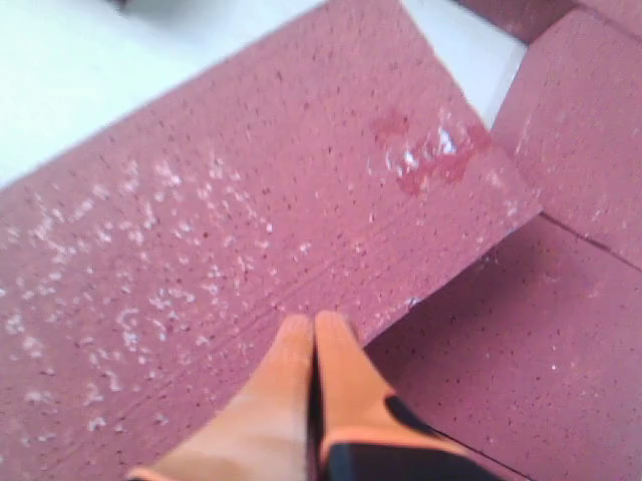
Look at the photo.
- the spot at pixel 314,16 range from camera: 20 cm.
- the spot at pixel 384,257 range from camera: 19 cm.
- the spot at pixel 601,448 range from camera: 25 cm.
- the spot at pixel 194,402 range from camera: 18 cm.
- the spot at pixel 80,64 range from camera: 29 cm.
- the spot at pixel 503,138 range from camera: 27 cm.
